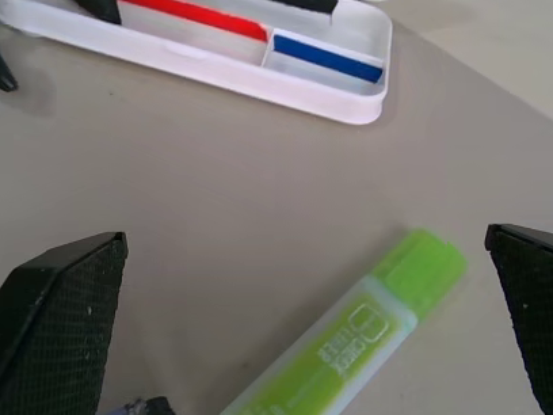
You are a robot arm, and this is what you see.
What's the camera depth reading for the spot at (330, 366)? Answer in inches. Digits only.
6.4

What is the depth value of the spot at (69, 337)? Answer in inches. Digits only.
2.9

how far away is the spot at (319, 191) from the camera in this shot
Answer in inches. Digits only.
8.6

How far is the spot at (228, 292) from me, looking through this camera? Answer in inches. Digits only.
7.3

Given 20 inches, is the spot at (456, 246) nearer the camera than that?
Yes

